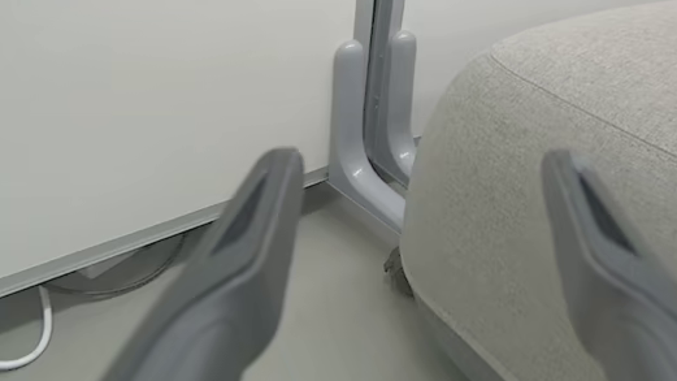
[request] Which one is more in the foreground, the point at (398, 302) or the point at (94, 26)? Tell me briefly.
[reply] I'd say the point at (94, 26).
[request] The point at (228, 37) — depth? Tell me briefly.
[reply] It's about 61.7 cm away.
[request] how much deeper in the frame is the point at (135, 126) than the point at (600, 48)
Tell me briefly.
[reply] Close to 18.0 cm.
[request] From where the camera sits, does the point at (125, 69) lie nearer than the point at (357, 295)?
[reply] yes
